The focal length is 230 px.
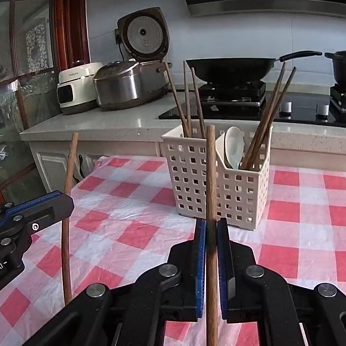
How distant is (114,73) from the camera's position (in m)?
0.80

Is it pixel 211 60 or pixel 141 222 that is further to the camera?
pixel 211 60

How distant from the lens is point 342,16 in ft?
1.98

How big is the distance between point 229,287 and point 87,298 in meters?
0.05

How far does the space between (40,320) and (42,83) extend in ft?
5.05

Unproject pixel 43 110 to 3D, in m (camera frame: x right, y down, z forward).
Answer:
(-0.904, -0.410, 1.368)

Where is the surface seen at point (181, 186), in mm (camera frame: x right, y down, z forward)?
(12, 22, 371)

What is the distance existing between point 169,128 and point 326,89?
749mm

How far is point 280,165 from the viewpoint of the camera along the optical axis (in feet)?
1.64

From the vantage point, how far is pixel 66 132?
0.76 meters

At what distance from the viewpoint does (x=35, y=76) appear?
1205mm

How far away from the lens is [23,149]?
118.2 cm

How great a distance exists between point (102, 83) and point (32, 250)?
68.0cm

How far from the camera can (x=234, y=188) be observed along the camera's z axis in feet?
1.04

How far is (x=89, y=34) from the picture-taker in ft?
3.99

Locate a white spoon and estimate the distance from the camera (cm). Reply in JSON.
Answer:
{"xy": [234, 147], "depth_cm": 35.6}

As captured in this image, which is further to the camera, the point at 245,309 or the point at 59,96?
the point at 59,96

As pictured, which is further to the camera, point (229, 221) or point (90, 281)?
point (229, 221)
